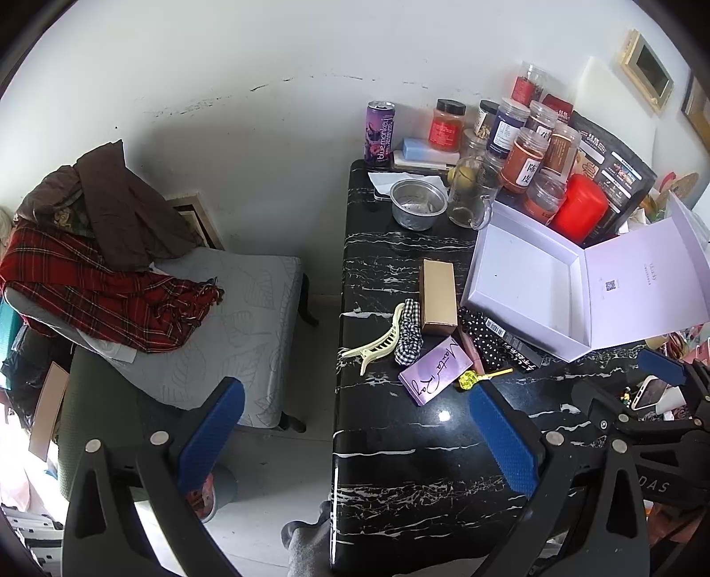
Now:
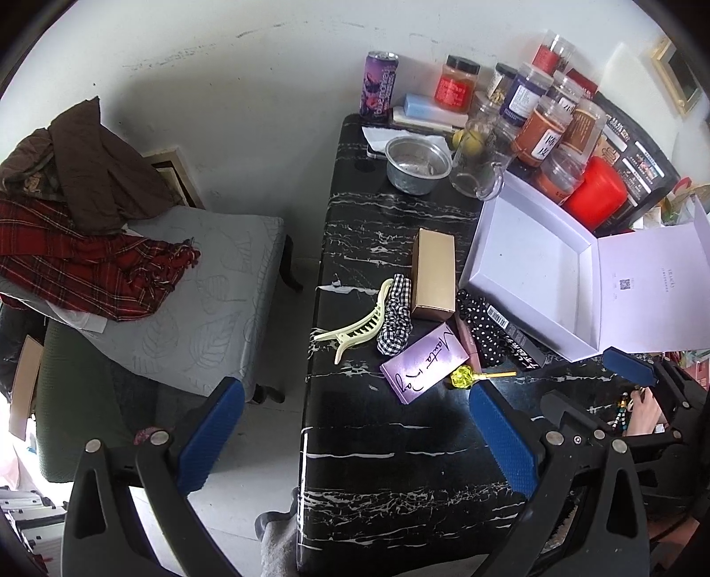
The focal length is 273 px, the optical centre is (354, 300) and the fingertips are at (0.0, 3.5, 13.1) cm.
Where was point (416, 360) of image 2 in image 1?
[428, 368]
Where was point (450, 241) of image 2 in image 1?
[449, 267]
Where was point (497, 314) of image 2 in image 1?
[494, 325]
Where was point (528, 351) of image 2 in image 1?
[526, 355]
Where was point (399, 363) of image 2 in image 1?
[414, 371]
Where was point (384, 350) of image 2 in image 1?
[400, 361]
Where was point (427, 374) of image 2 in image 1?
[438, 379]
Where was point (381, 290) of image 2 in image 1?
[395, 312]
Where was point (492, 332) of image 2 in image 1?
[491, 340]
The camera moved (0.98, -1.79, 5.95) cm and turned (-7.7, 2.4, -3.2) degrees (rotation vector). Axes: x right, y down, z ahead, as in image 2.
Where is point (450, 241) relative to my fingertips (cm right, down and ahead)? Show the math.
Match in image 1: (449, 267)
Lens distortion: small
With the camera's turn undone = (449, 267) rotated by (7.7, -2.4, 3.2) degrees = (441, 235)
Disparity in x = 441 − 450 = -9 px, too small to triangulate
Depth ≈ 30.6 cm
Right of the camera ≈ 11.4 cm
Down from the camera ≈ -7.0 cm
From the fingertips = (right, down, depth) − fingertips = (11.4, -7.0, 30.6) − (0.0, 3.5, 13.1) = (11.4, -10.5, 17.5) cm
Would the fingertips close on that exact spot? no
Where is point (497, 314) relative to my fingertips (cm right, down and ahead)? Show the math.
Match in image 1: (494, 325)
Lens distortion: too large to triangulate
Depth ≈ 29.0 cm
Right of the camera ≈ 16.8 cm
Down from the camera ≈ 1.6 cm
From the fingertips = (right, down, depth) − fingertips = (16.8, 1.6, 29.0) − (0.0, 3.5, 13.1) = (16.8, -1.9, 15.9) cm
Would the fingertips close on that exact spot? no
